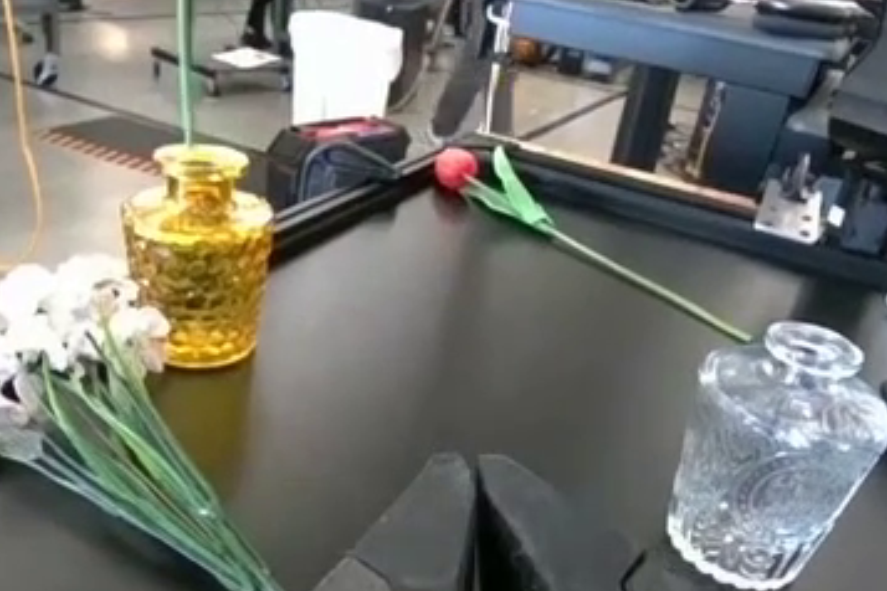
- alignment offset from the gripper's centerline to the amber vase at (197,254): left: 11 centimetres, then down: 3 centimetres
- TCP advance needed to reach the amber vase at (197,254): 27 centimetres
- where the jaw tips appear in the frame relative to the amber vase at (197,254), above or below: below
